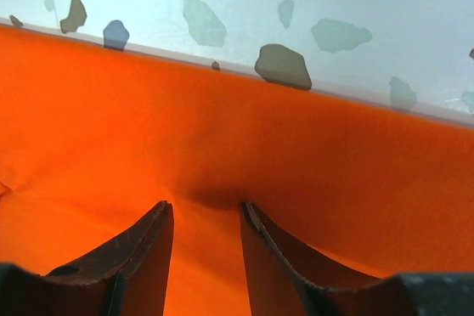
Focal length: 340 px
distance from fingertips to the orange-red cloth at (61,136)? About 0.087 metres straight-line.
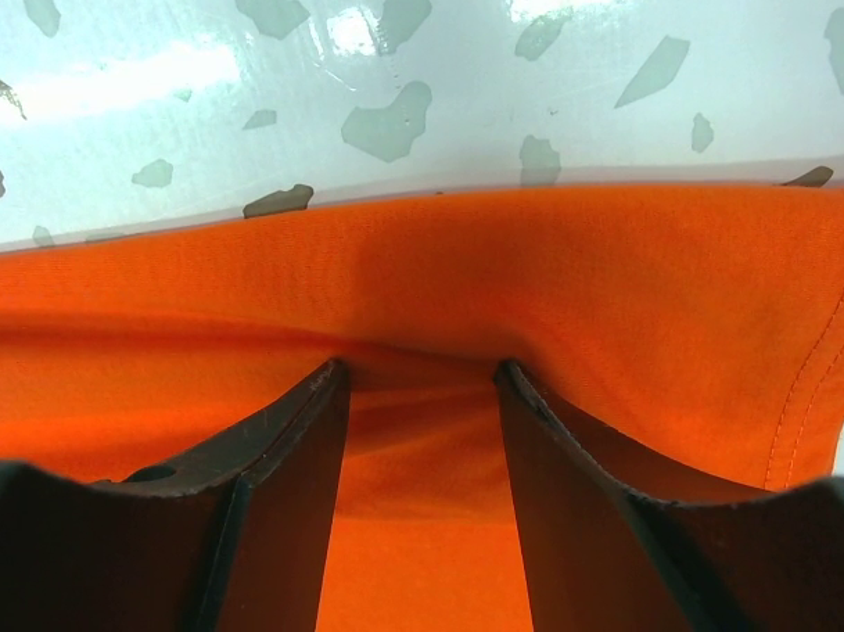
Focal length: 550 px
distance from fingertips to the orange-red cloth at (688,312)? About 0.070 metres straight-line.
